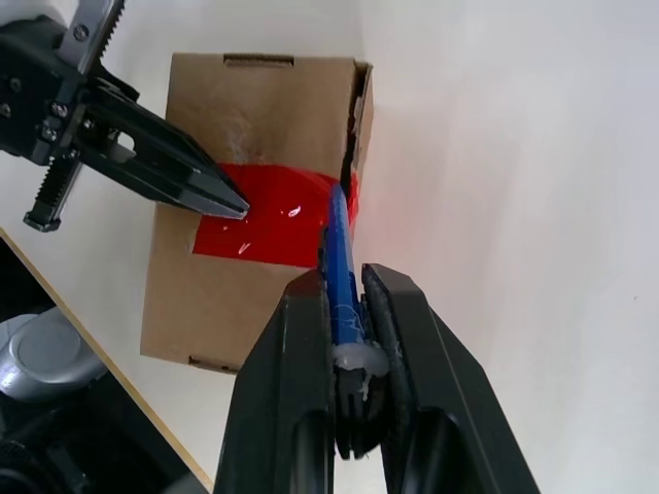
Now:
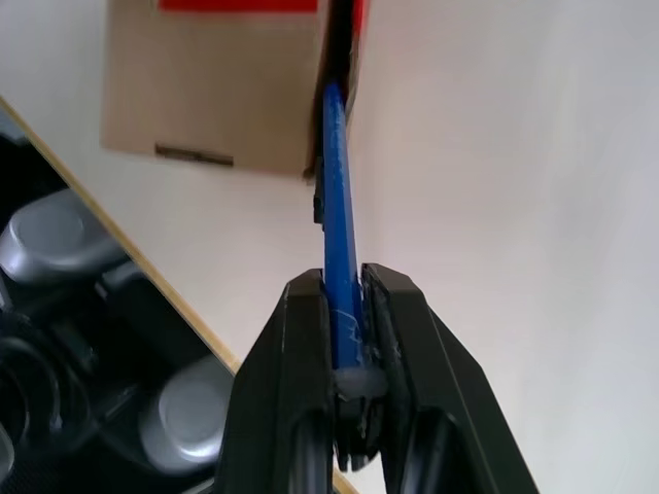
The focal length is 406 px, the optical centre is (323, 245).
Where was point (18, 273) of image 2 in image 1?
[13, 389]
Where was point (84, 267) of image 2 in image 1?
[80, 381]
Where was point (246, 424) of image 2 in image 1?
on the gripper
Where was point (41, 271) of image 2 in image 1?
[36, 385]
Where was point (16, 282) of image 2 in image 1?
[13, 399]
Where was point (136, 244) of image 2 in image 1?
[150, 397]
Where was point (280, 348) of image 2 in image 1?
on the gripper
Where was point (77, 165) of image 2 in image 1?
[96, 321]
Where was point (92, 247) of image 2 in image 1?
[88, 361]
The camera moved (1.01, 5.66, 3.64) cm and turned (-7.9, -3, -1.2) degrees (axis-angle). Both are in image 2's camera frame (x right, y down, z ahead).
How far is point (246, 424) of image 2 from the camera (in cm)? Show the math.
In image 1: it moves with the camera, so can't triangulate
Estimated depth ≈ 5.6 cm
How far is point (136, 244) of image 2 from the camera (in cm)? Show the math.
In image 1: (150, 397)
Lens distortion: small
With the camera's turn undone = (150, 397) rotated by (7.9, 3, 1.2) degrees = (178, 330)
Parallax in y = 330 - 244 = 86 px
Pixels from centre = 330 - 245 = 85 px
Depth = (focal length * move down - pixels from centre * move ahead) / parallax = (406 * 5.66 - 85 * 3.64) / 86 = (2297.96 - 309.4) / 86 = 1988.56 / 86 = 23.1 cm
